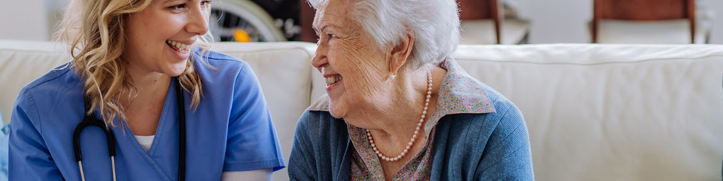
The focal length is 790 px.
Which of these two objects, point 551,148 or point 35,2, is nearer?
point 551,148

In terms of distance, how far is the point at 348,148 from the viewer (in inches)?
54.0

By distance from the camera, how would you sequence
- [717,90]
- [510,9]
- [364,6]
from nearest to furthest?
1. [364,6]
2. [717,90]
3. [510,9]

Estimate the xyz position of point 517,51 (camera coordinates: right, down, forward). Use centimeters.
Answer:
(35, -9, 178)

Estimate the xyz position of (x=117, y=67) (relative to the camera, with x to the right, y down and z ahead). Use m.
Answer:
(-0.43, -0.04, 1.40)

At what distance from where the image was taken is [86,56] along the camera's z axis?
1389mm

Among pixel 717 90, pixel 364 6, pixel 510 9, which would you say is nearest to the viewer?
pixel 364 6

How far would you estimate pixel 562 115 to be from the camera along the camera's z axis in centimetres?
162

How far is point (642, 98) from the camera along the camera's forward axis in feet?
5.32

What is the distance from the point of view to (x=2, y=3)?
180 inches

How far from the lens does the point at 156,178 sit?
1.42 metres

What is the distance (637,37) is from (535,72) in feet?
5.69

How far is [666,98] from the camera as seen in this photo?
5.27 feet

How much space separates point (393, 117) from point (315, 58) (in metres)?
0.16

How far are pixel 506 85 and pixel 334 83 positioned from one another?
1.61 feet

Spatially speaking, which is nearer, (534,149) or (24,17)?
(534,149)

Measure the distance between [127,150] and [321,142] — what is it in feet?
1.15

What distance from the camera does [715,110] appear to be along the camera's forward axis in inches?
62.2

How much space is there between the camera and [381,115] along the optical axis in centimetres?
132

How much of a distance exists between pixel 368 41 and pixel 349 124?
0.18m

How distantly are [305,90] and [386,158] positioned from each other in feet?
1.61

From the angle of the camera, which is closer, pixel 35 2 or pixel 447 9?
pixel 447 9

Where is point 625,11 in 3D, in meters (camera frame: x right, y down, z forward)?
(1.10, -0.33, 3.32)
